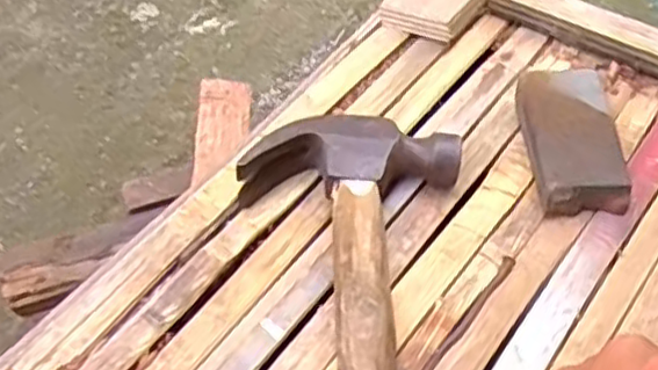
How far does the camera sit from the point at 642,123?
0.489 m

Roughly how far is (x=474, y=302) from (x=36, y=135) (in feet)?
2.737

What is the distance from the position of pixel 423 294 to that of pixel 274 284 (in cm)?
8.1

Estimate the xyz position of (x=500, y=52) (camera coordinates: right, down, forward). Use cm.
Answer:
(11.8, -9.1, 52.7)

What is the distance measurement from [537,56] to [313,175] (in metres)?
0.187

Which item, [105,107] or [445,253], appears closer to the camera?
[445,253]

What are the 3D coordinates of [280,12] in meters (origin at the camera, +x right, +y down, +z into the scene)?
(-0.077, -0.274, 1.227)

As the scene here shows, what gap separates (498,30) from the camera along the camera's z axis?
55.0 cm

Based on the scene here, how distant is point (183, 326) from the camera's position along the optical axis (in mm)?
408

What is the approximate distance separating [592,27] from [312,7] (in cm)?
76.2

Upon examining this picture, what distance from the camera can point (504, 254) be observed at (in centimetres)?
42.5

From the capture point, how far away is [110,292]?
0.417m

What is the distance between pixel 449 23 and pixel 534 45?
0.212 ft

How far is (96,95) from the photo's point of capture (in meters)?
1.123

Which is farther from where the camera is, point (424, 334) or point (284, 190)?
point (284, 190)

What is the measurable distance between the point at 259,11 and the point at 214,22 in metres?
0.075

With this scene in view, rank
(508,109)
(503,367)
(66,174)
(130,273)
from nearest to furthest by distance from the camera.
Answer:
1. (503,367)
2. (130,273)
3. (508,109)
4. (66,174)

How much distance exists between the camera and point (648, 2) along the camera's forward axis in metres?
1.174

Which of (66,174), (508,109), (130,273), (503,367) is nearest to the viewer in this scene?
(503,367)

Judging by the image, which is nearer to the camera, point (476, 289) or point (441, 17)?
point (476, 289)

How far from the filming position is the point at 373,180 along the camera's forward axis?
0.429 m

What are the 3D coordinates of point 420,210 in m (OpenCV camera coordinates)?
(0.054, 0.015, 0.453)

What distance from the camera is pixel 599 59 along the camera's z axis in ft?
1.704
